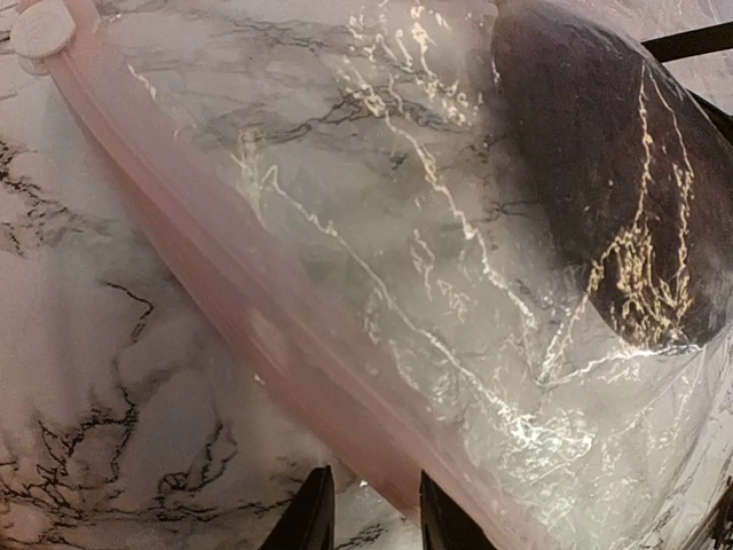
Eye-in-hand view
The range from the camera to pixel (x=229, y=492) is 9 cm.
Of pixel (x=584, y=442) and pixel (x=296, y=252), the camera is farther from pixel (x=584, y=442).
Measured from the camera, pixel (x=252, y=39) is 10 cm away.
